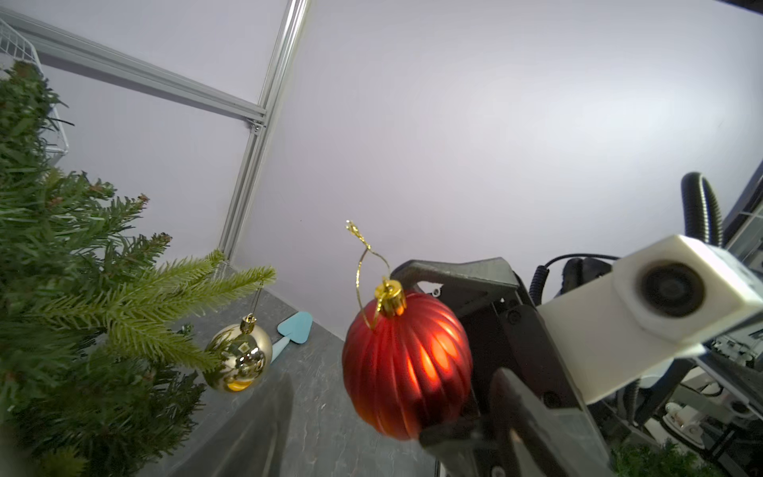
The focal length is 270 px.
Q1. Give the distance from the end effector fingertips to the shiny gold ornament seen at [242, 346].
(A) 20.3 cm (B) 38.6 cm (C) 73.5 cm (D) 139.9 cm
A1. A

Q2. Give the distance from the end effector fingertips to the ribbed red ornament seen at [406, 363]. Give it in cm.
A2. 1.4 cm

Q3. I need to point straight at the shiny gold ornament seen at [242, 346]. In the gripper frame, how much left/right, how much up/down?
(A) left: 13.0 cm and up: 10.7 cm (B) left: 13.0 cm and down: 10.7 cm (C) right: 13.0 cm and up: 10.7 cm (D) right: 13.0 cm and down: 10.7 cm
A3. B

